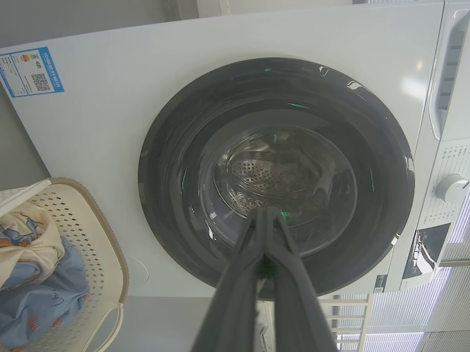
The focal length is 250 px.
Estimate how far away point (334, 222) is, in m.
0.485
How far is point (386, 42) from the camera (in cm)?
32.5
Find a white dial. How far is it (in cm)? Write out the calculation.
Position in the image: (451, 188)
Edges: (444, 200), (461, 175)
Size in the image = √((461 − 444)² + (200 − 175)²) = 30 px
Actual size ≈ 5.1 cm
Distance from the camera = focal length × actual size / size in the image = 250 × 5.1 / 30 = 42.5 cm
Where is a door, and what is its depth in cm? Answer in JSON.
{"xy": [277, 179], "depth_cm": 49.0}
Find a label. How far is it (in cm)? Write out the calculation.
Position in the image: (27, 72)
Edges: (24, 50), (30, 95)
Size in the image = √((30 − 24)² + (95 − 50)²) = 45 px
Actual size ≈ 7.0 cm
Distance from the camera = focal length × actual size / size in the image = 250 × 7.0 / 45 = 38.9 cm
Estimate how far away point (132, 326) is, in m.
0.713
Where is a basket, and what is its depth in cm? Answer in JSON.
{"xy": [97, 230], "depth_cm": 46.0}
